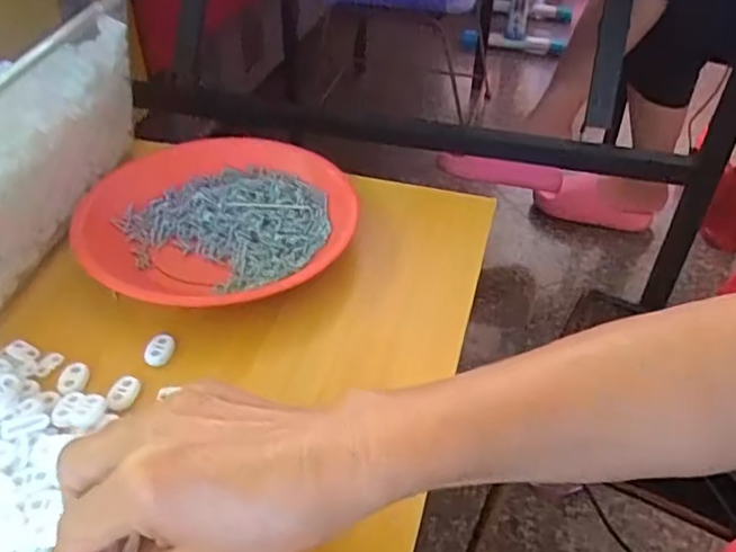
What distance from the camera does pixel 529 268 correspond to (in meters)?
1.30

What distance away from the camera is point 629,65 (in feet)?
3.54

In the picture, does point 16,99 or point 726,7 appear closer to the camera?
point 16,99

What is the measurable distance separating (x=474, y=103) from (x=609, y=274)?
2.438 feet

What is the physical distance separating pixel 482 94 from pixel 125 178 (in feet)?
4.76

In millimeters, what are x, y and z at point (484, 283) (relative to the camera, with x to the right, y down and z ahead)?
(217, 14, 1244)

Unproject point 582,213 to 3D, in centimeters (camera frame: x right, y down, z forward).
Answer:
(43.3, -12.6, 134.6)

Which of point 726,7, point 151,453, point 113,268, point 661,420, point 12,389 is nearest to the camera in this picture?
point 151,453

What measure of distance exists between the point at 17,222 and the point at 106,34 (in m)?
0.18

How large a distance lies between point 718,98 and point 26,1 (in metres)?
1.10

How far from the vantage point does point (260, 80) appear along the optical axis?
1.71 meters

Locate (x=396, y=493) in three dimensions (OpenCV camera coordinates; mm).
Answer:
(11, 87, 265)

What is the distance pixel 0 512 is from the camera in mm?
317

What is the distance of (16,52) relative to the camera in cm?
58.8

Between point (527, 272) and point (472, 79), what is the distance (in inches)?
28.46

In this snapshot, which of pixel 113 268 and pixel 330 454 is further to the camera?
pixel 113 268

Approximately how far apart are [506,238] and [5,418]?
1.12 meters

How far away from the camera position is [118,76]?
0.51m

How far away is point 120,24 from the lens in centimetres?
50.6

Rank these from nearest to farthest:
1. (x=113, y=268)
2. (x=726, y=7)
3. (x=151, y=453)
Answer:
(x=151, y=453) < (x=113, y=268) < (x=726, y=7)

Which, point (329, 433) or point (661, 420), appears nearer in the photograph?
point (329, 433)

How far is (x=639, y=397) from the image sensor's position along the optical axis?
30.2 centimetres

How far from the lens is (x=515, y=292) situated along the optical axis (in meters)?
1.24
